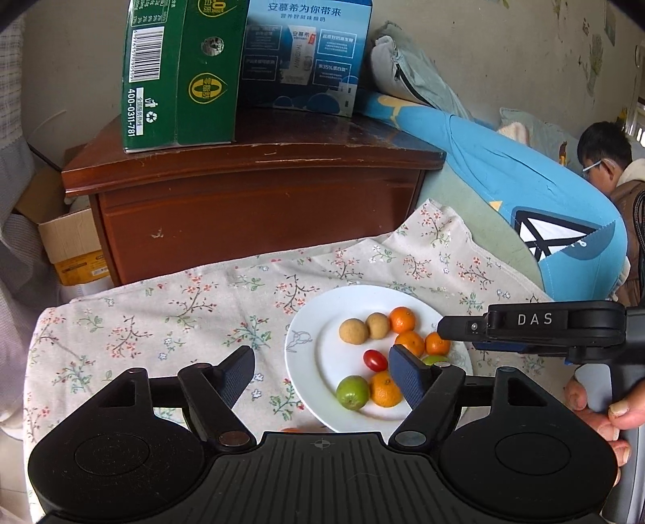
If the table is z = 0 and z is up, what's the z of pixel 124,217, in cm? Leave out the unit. 9.4
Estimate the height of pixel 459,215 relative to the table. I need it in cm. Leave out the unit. 8.5
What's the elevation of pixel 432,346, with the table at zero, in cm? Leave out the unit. 2.3
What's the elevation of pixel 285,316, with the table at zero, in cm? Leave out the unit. 0.0
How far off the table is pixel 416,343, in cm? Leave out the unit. 2.6
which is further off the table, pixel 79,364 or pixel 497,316 pixel 497,316
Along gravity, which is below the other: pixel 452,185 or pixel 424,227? pixel 424,227
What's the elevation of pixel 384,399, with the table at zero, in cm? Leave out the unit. 2.5
